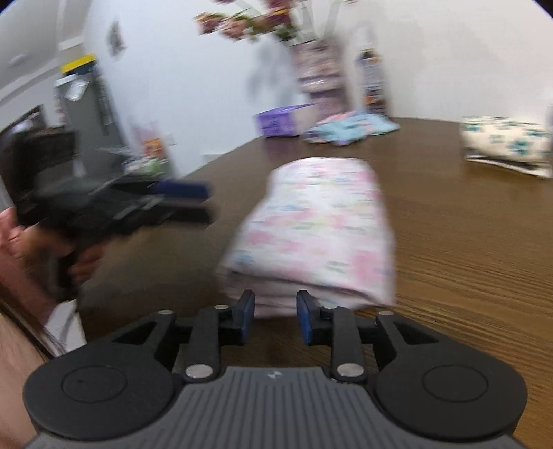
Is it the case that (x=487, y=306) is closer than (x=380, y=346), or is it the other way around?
(x=380, y=346)

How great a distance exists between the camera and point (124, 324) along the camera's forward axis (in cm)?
21.8

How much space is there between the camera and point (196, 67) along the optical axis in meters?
1.036

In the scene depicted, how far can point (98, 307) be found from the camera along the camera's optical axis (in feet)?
0.818

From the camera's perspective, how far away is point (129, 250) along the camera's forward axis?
34.5 centimetres

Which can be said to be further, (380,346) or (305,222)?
(305,222)

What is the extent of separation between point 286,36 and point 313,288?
0.700 metres

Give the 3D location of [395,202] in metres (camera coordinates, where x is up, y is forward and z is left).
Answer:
(0.036, 0.274, -0.137)

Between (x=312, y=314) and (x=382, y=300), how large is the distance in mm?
88

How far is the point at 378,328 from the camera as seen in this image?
3.07 inches

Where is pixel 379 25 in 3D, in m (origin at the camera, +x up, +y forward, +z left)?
(0.555, 0.481, -0.275)

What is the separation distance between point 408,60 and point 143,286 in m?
0.752

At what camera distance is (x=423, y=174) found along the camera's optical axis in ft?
1.016

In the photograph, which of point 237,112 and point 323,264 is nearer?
point 323,264

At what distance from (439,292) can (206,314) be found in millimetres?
165

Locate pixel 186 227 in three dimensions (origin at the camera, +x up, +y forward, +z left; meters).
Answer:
(0.008, 0.353, 0.128)

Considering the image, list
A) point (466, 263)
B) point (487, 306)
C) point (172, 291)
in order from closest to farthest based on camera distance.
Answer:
point (487, 306) < point (466, 263) < point (172, 291)

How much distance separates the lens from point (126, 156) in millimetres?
2068

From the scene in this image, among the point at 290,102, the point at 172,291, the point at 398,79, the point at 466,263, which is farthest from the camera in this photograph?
the point at 290,102

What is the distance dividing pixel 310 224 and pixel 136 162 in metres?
1.941

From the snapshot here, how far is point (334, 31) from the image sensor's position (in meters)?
0.573

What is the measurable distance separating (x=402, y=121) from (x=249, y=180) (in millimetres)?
426

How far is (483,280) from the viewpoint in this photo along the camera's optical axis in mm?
153
